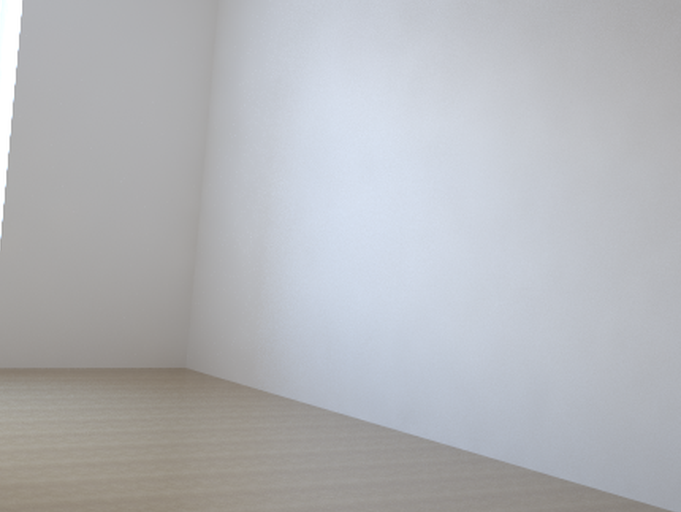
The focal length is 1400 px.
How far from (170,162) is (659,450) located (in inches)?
155

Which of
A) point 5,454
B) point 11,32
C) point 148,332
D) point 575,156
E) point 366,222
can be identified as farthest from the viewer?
point 148,332

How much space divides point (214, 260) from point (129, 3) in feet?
5.56

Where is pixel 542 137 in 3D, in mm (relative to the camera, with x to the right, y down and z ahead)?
(959, -568, 6713)

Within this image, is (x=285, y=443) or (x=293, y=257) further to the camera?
(x=293, y=257)

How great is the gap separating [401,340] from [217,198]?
1973mm

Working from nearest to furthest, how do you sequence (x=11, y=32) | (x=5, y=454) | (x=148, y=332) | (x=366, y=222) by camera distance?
(x=5, y=454)
(x=366, y=222)
(x=11, y=32)
(x=148, y=332)

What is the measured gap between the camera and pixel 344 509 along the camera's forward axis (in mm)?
5466

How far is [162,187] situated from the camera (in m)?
8.84

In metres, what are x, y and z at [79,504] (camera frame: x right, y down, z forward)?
(-0.94, 0.90, 5.11)

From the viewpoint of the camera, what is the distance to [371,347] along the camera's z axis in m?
7.64

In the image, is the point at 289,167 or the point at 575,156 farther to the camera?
the point at 289,167

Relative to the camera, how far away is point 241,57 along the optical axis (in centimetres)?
874

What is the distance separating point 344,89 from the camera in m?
7.91

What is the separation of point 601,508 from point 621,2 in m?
2.23

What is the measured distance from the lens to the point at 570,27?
6.60 meters

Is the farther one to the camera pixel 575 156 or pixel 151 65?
pixel 151 65

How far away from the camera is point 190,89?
8.90 m

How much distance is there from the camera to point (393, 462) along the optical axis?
21.5 feet

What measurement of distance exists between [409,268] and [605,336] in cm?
137

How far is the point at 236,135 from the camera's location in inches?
344

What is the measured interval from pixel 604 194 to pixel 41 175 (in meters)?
3.54

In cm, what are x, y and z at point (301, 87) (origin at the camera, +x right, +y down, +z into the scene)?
(-23, -99, 823)
